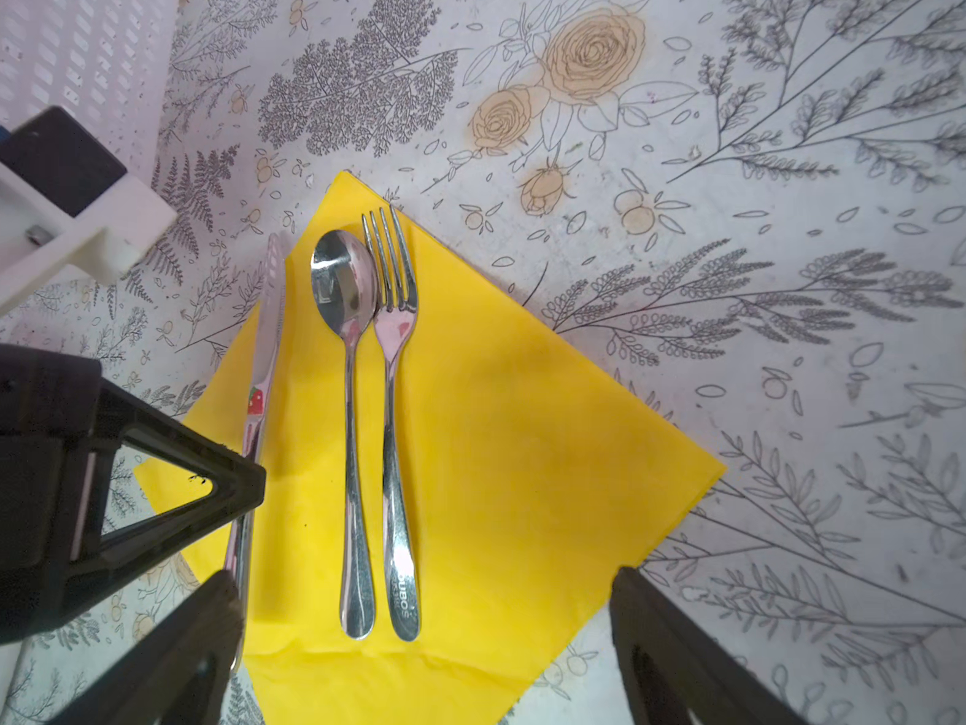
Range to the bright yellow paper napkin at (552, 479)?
14.8 cm.
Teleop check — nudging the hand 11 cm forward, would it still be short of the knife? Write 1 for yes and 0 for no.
1
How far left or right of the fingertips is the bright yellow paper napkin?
Right 4.7 cm.
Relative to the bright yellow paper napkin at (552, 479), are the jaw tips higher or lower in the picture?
Lower.
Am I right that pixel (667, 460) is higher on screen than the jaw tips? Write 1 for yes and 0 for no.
1.
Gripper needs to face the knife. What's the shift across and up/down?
Left 7.8 cm, then up 0.6 cm.
